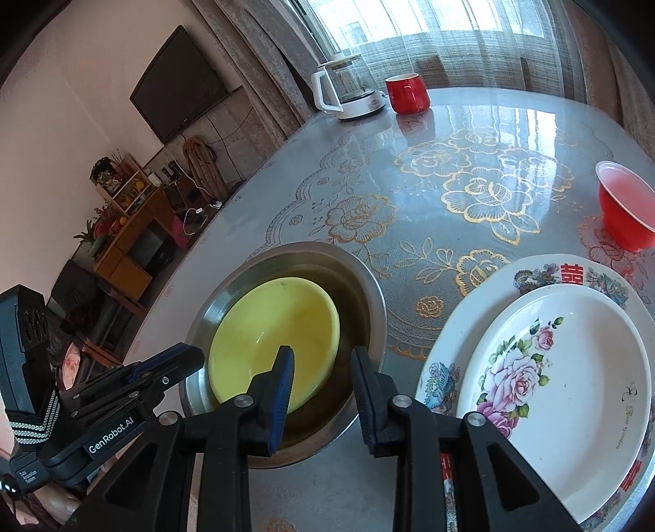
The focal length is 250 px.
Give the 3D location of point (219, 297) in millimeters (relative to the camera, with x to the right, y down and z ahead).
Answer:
(-96, 12, 222)

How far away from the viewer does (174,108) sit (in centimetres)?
118.5

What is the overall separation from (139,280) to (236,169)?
1573 mm

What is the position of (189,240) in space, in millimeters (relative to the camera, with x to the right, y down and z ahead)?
(-961, -322, 1626)

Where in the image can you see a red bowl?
(622, 209)

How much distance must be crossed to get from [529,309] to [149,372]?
242 mm

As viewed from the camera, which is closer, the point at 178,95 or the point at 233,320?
the point at 233,320

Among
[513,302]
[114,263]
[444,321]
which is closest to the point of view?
[513,302]

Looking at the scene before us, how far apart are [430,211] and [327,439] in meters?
0.234

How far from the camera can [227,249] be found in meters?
0.371

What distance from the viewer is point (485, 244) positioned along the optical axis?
19.2cm

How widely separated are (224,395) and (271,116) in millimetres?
1280

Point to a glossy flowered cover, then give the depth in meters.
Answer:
[471, 184], 0.242 meters

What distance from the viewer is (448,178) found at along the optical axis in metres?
0.263

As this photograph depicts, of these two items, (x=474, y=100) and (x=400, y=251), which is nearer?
(x=400, y=251)

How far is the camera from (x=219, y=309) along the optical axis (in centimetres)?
22.0

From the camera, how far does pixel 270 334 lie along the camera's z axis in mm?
212

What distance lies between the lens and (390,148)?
36.0 cm

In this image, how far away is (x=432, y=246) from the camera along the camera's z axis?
0.710 ft
